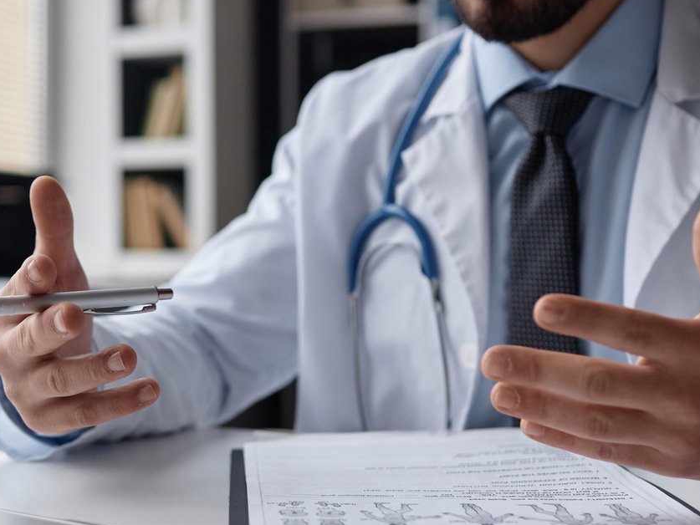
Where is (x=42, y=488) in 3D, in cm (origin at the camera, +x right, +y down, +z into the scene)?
(-23, 17, 75)

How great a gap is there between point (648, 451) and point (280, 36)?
3.42m

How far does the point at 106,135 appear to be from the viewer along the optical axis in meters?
3.36

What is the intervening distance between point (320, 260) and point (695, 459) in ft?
2.29

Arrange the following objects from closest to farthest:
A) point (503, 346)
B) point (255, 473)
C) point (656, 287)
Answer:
point (503, 346) → point (255, 473) → point (656, 287)

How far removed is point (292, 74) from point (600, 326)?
3319mm

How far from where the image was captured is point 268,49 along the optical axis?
3.95 m

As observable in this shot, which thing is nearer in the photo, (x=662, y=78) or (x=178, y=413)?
(x=178, y=413)

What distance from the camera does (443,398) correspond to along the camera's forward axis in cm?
122

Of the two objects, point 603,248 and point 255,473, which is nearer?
point 255,473

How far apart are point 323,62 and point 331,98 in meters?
2.53

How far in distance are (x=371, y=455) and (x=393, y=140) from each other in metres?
0.64

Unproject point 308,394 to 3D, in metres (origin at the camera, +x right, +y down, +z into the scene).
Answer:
(-0.05, 0.16, 1.29)

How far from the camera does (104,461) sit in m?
0.86

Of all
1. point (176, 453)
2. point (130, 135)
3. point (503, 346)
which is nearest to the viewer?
point (503, 346)

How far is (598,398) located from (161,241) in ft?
9.16

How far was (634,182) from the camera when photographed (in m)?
1.21

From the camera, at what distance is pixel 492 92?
132 centimetres

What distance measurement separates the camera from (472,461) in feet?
2.55

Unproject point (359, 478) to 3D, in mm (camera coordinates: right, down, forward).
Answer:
(6, 151, 723)

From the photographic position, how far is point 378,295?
4.22ft

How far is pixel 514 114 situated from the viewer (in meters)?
1.30
